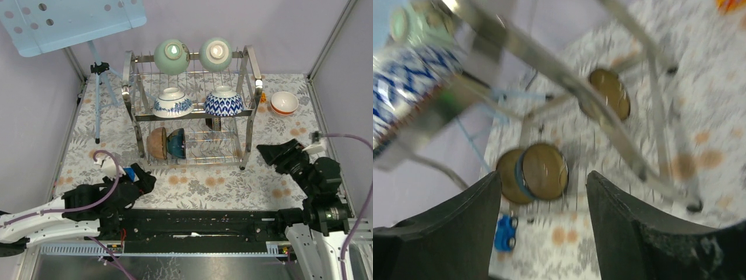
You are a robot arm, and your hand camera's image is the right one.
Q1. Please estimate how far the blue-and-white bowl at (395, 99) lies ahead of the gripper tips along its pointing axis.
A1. 0.070 meters

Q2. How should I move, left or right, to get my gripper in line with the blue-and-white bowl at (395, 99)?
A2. left

